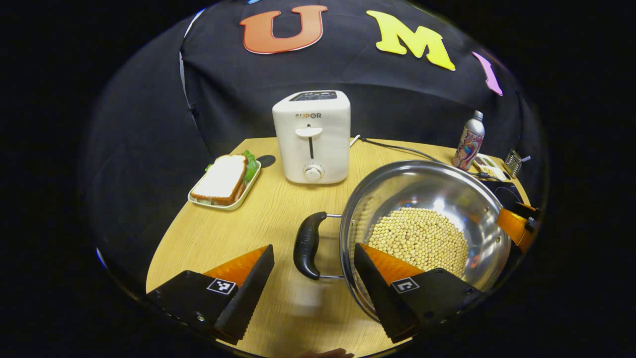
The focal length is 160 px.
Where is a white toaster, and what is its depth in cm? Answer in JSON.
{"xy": [312, 113], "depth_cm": 18.9}
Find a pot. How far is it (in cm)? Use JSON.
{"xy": [425, 184], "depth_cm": 21.2}
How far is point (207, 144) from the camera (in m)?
0.517
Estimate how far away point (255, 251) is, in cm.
12.1
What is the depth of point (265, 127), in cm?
50.3
